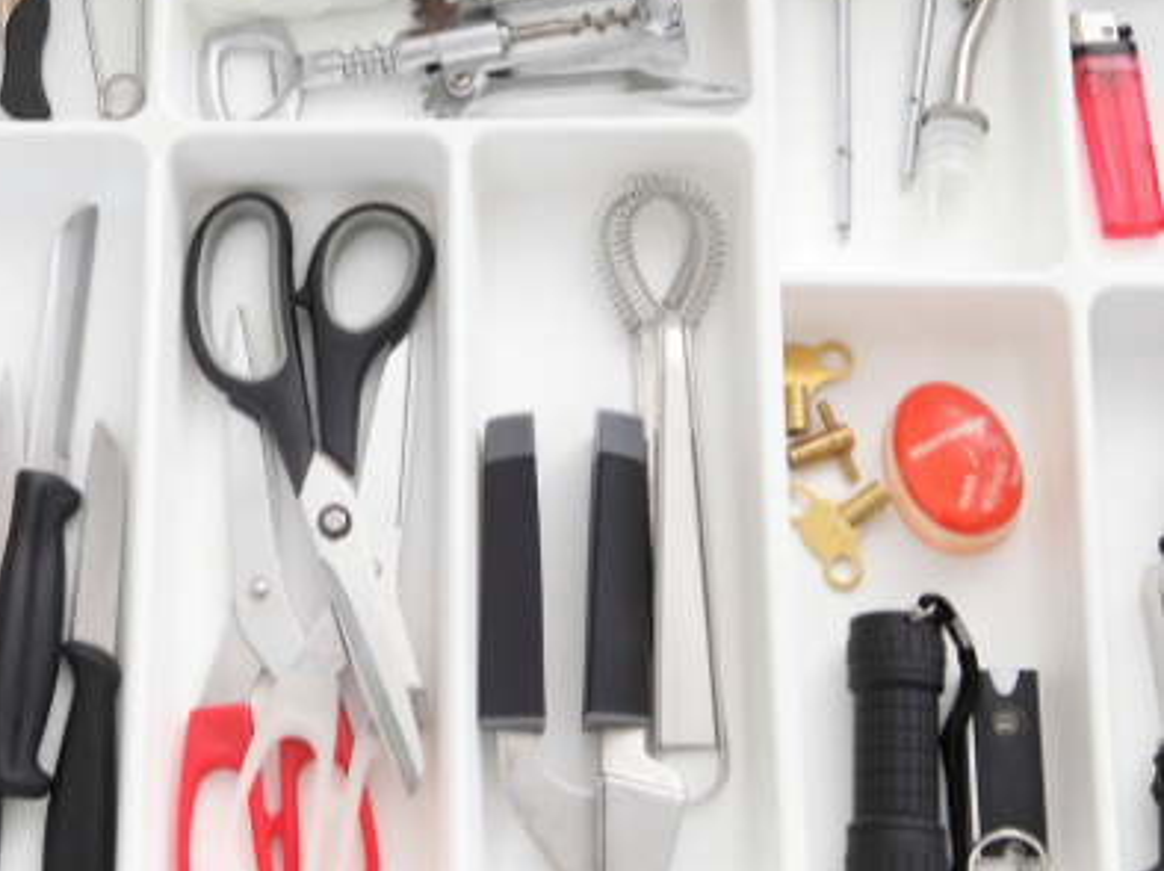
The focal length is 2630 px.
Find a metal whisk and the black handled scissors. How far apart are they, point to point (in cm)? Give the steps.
Metal whisk: pixel (675, 447), depth ≈ 93.0 cm
Black handled scissors: pixel (338, 441), depth ≈ 93.1 cm
Offset in the image plane ≈ 11.9 cm
Depth offset = 93.1 − 93.0 = 0.1 cm
Distance = √(offset in the image plane² + depth offset²) = √(11.9² + 0.1²) = 11.9 cm
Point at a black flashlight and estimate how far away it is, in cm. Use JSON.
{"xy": [896, 780], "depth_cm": 88.6}
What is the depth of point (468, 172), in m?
0.945
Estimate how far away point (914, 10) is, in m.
0.994
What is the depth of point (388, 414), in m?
0.940
